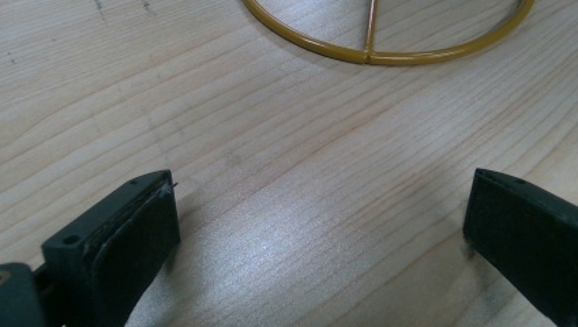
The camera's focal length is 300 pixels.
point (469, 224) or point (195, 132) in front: point (469, 224)
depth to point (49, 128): 12 centimeters
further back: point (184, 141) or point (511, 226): point (184, 141)
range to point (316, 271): 10 centimeters
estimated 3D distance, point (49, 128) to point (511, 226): 17 centimeters
